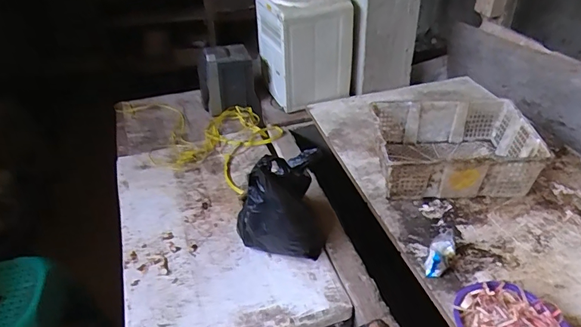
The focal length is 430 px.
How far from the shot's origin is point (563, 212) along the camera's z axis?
125.9 cm

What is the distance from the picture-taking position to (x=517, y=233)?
1.190 metres

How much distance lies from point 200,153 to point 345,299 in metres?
0.756

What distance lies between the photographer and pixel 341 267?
3.765ft

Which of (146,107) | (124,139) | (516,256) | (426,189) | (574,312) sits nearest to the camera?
(574,312)

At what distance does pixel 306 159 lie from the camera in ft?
3.787

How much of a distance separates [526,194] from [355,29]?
83.2cm

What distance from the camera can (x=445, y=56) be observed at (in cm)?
213.5

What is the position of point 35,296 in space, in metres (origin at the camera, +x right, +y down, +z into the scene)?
(-0.702, 0.365, 1.196)

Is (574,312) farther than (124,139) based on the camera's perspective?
No

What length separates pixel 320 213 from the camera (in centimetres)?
129.5

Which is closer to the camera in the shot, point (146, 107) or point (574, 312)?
point (574, 312)

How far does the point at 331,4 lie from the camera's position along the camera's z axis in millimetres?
1634

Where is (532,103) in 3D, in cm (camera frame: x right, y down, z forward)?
(92.5, -22.9, 166.1)

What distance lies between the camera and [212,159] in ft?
5.040

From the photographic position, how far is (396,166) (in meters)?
1.215

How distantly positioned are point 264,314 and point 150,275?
32.8 cm

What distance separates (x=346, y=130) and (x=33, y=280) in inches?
43.80

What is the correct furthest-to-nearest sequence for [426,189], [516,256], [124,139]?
[124,139], [426,189], [516,256]

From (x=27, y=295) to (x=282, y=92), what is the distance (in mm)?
1094

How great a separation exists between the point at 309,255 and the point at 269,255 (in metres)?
0.111

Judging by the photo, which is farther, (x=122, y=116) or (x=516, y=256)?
(x=122, y=116)

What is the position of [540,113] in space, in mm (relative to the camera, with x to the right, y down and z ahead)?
(935, -186, 1622)
